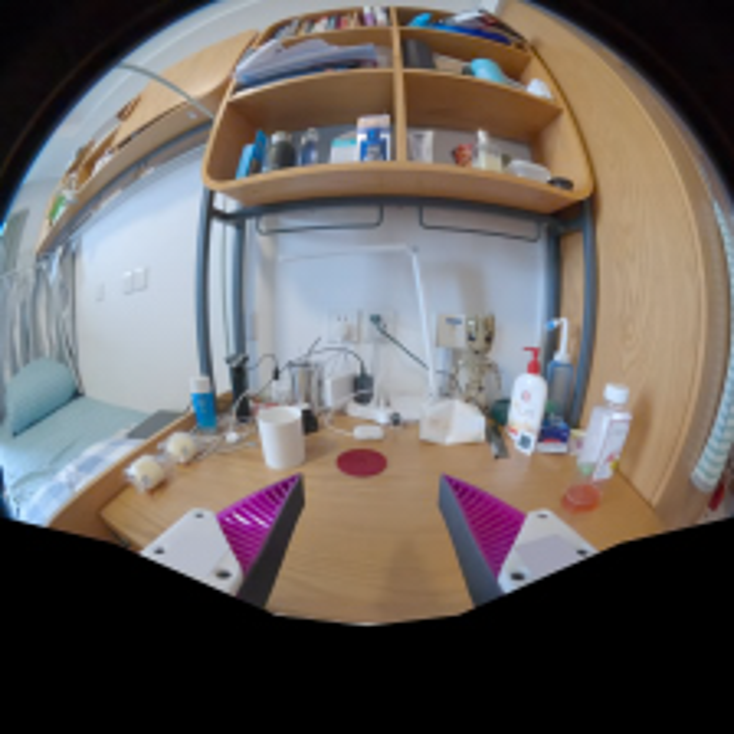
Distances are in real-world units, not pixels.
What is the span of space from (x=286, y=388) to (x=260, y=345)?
0.170 meters

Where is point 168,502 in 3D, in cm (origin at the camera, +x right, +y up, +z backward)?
(-30.0, -20.6, -31.3)

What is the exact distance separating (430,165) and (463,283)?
13.64 inches

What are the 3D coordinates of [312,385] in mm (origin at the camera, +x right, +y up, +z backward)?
(-121, -42, -625)

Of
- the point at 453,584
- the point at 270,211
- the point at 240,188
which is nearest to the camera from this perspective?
the point at 453,584

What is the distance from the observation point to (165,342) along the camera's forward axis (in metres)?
0.801

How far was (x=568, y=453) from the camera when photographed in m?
0.453

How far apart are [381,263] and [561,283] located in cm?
48.1

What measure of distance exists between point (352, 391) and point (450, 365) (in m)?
0.260

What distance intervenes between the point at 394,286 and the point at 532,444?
482mm

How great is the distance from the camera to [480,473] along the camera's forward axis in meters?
0.432

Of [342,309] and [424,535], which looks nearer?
[424,535]

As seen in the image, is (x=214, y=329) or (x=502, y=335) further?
(x=214, y=329)

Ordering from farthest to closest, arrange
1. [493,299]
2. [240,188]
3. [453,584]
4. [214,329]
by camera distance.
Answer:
[214,329]
[493,299]
[240,188]
[453,584]

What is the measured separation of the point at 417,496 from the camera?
1.258 ft

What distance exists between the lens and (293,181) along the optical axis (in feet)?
1.442

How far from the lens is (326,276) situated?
2.302ft

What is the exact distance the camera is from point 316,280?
2.316ft

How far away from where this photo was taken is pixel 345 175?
427 mm

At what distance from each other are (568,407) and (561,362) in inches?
4.45

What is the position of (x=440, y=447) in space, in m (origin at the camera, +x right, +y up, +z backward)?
(0.139, -0.156, -0.524)

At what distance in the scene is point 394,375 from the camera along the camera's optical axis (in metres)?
0.742
